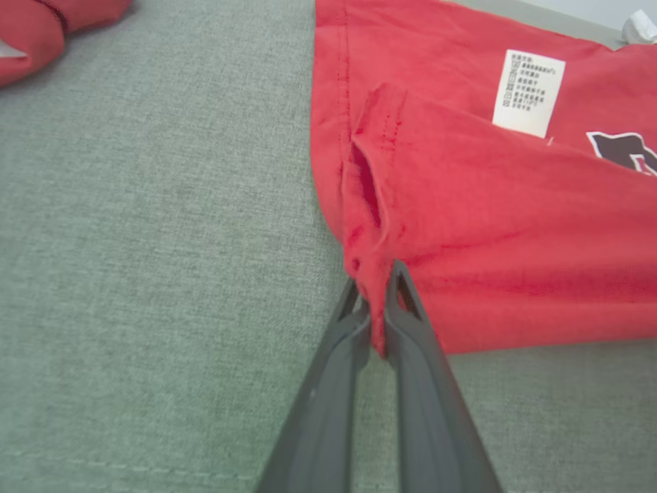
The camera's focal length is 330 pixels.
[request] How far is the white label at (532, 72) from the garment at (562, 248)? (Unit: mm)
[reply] approx 77 millimeters
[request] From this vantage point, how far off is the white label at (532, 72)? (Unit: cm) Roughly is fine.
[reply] Roughly 14 centimeters from the viewpoint.
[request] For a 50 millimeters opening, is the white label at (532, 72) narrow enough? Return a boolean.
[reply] True
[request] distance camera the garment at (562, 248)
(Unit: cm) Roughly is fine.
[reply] That's 13 centimeters.
